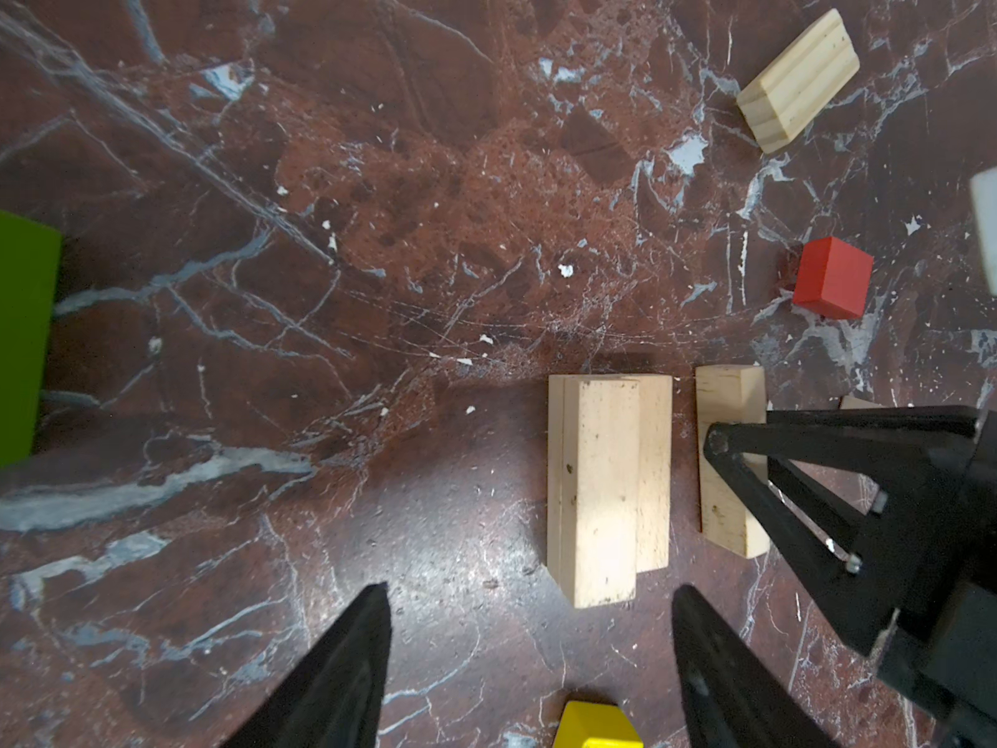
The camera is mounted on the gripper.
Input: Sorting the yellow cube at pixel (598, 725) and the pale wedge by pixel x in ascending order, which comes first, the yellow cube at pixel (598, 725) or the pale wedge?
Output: the yellow cube
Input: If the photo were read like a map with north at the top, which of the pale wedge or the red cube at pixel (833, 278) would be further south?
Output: the red cube
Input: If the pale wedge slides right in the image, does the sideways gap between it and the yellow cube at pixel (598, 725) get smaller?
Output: no
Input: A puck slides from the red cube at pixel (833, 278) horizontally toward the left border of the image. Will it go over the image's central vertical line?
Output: yes
